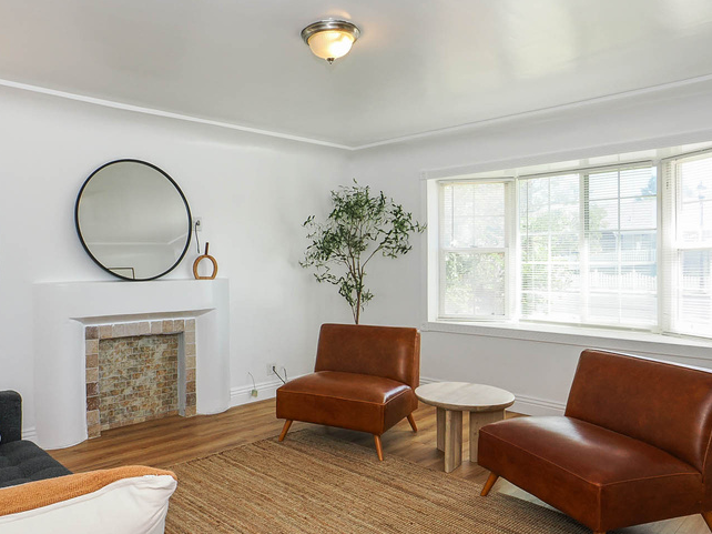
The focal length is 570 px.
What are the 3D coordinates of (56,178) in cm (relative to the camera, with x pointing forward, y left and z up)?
(395, 218, 65)

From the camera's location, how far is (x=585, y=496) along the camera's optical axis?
2.53 m

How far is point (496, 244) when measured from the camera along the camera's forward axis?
217 inches

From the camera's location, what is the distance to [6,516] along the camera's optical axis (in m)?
0.95

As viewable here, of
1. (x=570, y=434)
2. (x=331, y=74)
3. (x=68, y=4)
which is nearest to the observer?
(x=68, y=4)

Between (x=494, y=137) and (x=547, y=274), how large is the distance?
131 centimetres

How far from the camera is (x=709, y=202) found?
443 cm

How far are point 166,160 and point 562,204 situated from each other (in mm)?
3447

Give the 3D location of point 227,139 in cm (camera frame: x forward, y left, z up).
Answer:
(496, 114, 113)

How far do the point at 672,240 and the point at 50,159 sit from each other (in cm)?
471

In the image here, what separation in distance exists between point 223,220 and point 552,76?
112 inches

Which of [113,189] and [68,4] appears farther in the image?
[113,189]

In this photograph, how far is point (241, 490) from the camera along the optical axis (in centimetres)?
321

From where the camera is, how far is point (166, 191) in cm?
458

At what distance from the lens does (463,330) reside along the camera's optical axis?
17.4 feet

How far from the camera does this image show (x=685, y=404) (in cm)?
275

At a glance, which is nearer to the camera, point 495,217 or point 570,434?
point 570,434

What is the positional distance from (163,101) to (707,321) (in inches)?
167

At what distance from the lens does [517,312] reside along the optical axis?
547 centimetres

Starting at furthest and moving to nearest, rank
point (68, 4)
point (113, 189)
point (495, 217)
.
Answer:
point (495, 217)
point (113, 189)
point (68, 4)

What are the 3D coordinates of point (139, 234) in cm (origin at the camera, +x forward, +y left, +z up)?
(440, 173, 26)

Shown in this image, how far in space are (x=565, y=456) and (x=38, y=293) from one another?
3.44 metres

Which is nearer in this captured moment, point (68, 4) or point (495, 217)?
point (68, 4)
